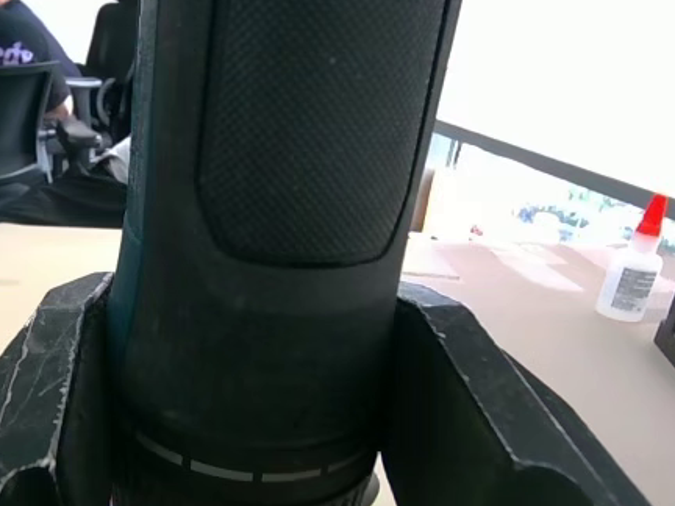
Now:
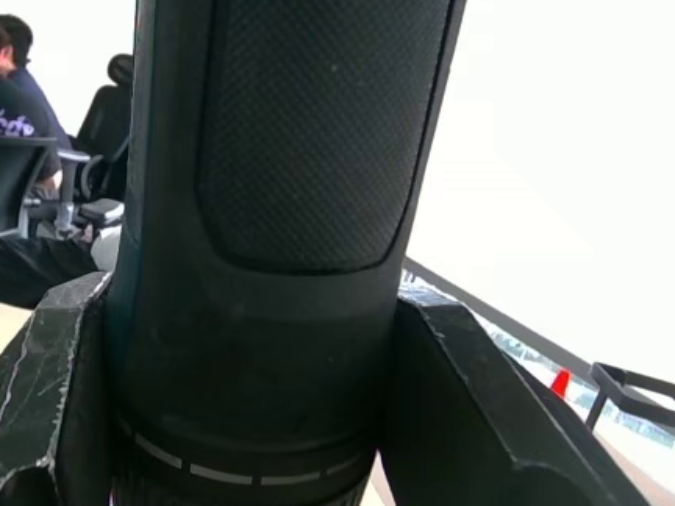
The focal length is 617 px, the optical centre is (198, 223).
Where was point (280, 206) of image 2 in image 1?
moved
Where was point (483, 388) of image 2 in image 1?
on the gripper
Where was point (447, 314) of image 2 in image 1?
on the gripper
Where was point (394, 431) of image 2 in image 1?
on the gripper
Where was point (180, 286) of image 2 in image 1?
on the gripper
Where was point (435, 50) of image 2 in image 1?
on the gripper
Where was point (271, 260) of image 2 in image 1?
moved
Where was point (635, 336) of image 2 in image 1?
out of view
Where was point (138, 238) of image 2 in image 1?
on the gripper
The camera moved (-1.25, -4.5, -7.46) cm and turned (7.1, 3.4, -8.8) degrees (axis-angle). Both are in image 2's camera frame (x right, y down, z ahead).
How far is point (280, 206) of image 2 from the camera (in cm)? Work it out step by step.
Same point in image 1: it moved, so can't triangulate
Estimated depth ≈ 6.3 cm
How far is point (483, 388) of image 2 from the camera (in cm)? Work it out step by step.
Same point in image 1: it moves with the camera, so can't triangulate
Estimated depth ≈ 6.3 cm
